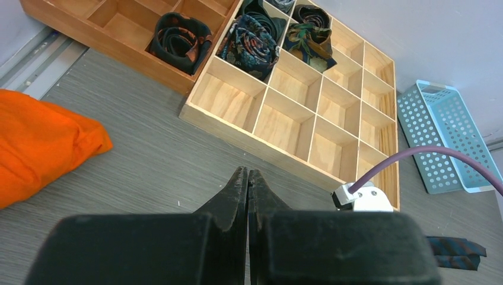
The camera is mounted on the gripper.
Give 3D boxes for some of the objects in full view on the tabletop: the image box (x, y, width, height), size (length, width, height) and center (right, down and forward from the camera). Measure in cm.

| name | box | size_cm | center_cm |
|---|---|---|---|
| dark folded necktie | [149, 12, 63, 63] | [8.7, 8.2, 7.1] | [-11.8, -14.5, 41.8] |

